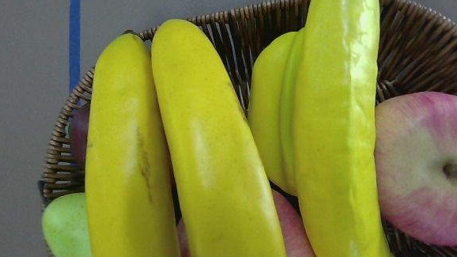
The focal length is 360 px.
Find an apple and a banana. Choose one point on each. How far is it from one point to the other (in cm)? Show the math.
Apple: at (418, 125), depth ≈ 18.4 cm
Banana: at (223, 187), depth ≈ 11.7 cm
Offset across the image ≈ 10.2 cm
Depth offset = 18.4 - 11.7 = 6.7 cm
Straight-line distance = sqrt(offset across the image^2 + depth offset^2) = sqrt(10.2^2 + 6.7^2) = 12.2 cm
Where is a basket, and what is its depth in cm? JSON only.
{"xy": [420, 43], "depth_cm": 24.3}
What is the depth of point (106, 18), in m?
0.314
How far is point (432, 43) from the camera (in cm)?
23.7
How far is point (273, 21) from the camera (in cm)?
25.6
